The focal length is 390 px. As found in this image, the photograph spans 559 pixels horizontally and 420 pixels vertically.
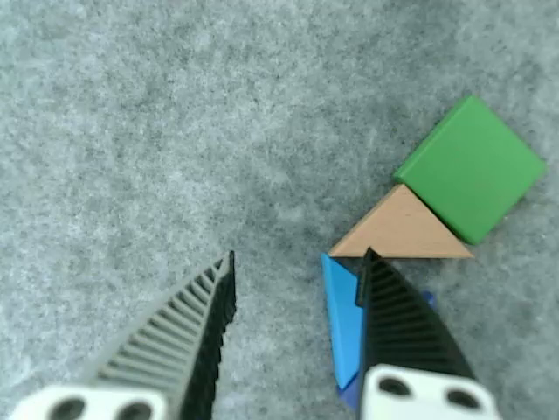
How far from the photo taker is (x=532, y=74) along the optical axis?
133mm

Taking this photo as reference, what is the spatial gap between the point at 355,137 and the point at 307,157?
0.02 metres

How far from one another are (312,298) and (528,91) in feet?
0.34

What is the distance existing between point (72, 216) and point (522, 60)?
0.16m

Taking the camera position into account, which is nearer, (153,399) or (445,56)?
(153,399)

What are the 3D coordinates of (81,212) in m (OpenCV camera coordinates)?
(-0.069, 0.000, 0.139)

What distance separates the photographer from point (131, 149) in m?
0.14

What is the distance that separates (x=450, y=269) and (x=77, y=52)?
0.15m

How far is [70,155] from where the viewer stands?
5.40 inches

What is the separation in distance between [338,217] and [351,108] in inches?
1.47

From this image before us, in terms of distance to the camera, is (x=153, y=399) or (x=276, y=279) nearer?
(x=153, y=399)

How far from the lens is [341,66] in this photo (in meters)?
0.13

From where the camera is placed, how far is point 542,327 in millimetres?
141

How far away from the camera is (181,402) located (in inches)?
2.85

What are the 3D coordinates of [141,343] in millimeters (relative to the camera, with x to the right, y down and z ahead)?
(-30, 28, 86)

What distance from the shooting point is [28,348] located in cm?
14.3

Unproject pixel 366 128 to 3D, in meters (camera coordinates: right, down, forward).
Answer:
(0.030, -0.029, 0.135)

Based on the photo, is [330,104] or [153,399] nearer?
[153,399]

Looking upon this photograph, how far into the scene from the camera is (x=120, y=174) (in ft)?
0.45

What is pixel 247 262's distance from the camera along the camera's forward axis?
0.14 metres

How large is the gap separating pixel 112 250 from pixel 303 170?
0.240ft
